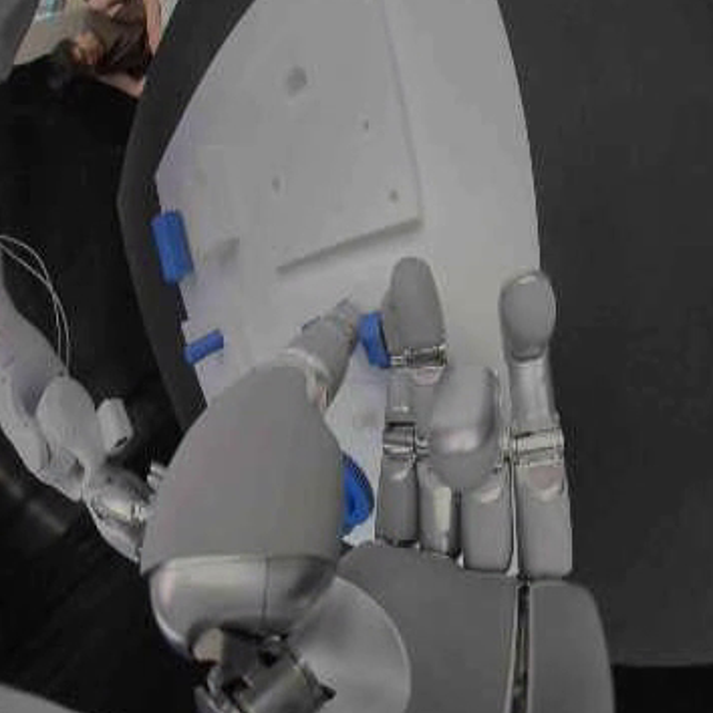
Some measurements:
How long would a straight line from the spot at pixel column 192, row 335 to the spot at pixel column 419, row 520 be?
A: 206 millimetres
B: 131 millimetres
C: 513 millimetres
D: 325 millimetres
D: 325 millimetres
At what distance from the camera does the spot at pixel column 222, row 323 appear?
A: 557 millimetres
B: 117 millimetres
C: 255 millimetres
C: 255 millimetres
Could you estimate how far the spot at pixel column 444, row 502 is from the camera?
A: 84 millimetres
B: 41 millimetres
A: 84 millimetres
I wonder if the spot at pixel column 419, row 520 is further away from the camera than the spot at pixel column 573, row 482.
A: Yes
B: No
B: No
